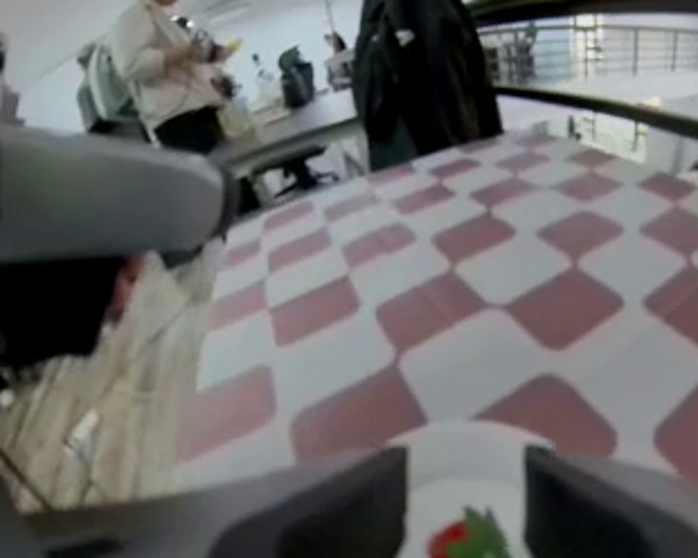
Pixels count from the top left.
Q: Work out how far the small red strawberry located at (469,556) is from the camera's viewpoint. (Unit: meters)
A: 0.108
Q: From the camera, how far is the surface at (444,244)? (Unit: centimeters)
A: 32.6
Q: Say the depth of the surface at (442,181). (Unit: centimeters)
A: 45.5
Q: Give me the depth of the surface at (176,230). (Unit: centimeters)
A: 9.0
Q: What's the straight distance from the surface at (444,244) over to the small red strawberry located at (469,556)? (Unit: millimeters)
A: 270
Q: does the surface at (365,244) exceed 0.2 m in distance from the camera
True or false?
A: True
